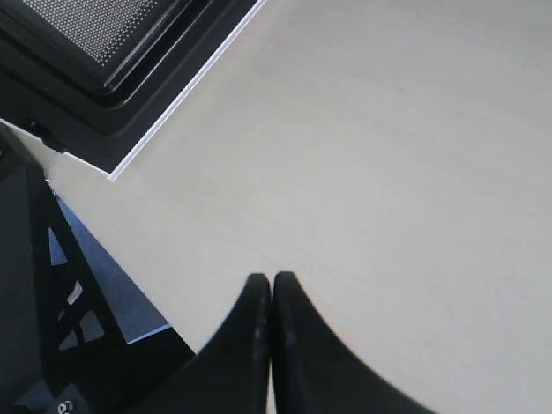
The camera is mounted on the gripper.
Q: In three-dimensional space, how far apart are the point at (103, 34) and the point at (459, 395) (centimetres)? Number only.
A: 34.8
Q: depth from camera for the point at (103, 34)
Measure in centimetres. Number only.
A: 33.1
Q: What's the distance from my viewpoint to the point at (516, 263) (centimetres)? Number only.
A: 27.4
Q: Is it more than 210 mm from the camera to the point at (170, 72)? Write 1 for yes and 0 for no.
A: 1
